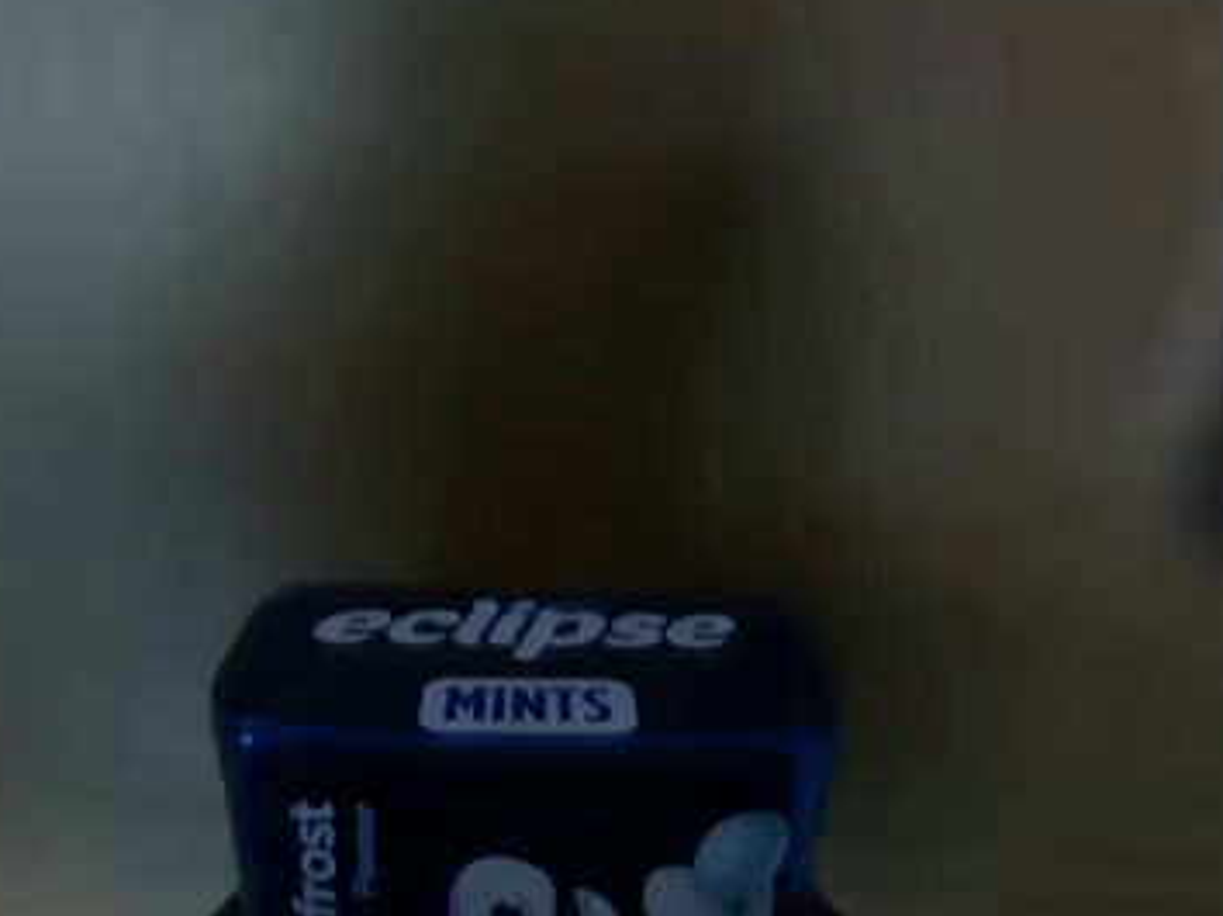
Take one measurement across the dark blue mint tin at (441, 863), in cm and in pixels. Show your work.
Actual size: about 3.2 cm
Opposite edges: (239, 859), (806, 872)
Apparent size = sqrt((806 - 239)^2 + (872 - 859)^2) = 567 px
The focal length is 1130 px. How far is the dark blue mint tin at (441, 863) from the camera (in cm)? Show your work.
Depth = focal length * actual size / apparent size = 1130 * 3.2 / 567 = 6.4 cm
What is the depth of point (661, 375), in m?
0.111
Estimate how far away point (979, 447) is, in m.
0.115
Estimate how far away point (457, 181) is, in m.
0.104
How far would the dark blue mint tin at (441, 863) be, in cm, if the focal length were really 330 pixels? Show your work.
Depth = focal length * actual size / apparent size = 330 * 3.2 / 567 = 1.9 cm
